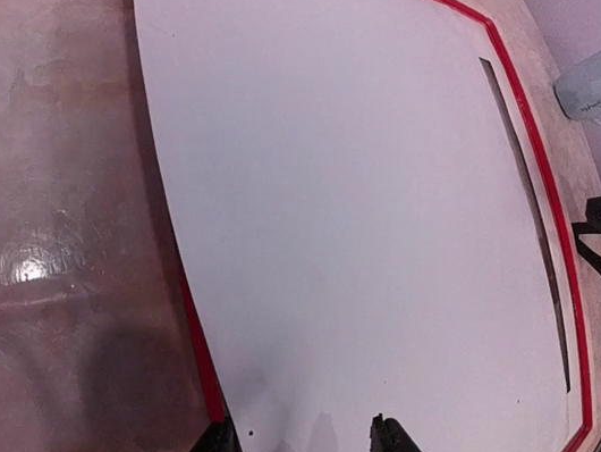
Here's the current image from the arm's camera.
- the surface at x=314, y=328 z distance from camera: 16.4 cm
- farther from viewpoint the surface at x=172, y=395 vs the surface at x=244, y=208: the surface at x=244, y=208
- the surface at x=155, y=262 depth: 14.3 cm
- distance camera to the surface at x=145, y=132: 15.3 cm
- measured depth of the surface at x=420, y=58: 25.9 cm
